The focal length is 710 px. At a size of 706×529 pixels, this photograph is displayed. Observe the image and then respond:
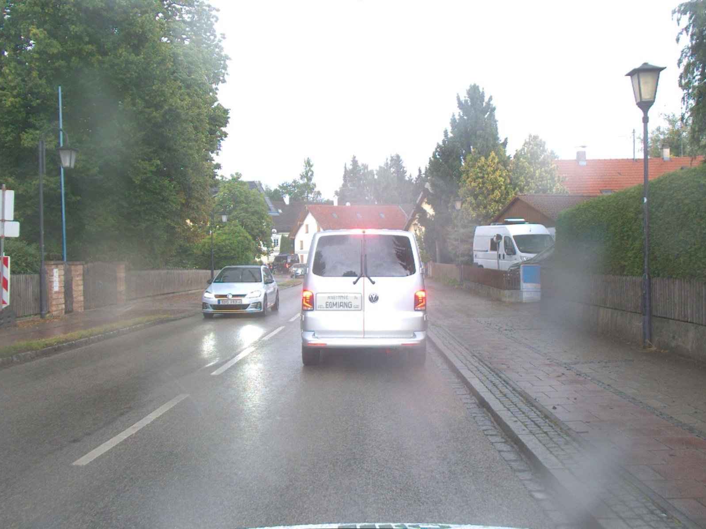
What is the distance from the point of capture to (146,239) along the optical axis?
29609 millimetres

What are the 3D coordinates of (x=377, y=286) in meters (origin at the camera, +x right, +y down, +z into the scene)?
(0.34, 0.29, 9.86)

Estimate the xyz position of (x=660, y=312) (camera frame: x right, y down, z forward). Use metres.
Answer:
(4.72, 0.71, 10.90)

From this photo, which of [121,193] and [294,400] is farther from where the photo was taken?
[121,193]

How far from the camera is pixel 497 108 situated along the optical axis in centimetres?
4249

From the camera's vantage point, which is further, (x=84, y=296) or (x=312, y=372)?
(x=84, y=296)

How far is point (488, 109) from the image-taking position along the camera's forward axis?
139 ft

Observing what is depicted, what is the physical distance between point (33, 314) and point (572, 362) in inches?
540

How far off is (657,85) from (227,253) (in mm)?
47133

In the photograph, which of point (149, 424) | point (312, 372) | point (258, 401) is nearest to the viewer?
point (149, 424)

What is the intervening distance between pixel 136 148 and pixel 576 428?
834 inches

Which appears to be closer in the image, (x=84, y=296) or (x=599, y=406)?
(x=599, y=406)

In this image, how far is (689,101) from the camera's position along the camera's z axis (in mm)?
12927

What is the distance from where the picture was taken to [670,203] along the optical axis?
1033 cm

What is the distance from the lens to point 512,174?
38.7 meters

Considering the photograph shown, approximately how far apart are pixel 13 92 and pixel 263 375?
16.8 meters

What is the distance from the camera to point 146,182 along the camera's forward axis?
25948mm

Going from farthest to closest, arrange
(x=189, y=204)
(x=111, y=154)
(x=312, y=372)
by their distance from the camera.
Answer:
(x=189, y=204) → (x=111, y=154) → (x=312, y=372)

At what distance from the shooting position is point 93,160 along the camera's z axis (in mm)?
22598

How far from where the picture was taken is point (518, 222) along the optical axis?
30.4 meters

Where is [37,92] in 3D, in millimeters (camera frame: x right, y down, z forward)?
(-9884, -5138, 22319)

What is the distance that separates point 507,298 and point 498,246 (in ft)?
19.9

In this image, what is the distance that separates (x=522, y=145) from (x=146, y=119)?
74.2 feet
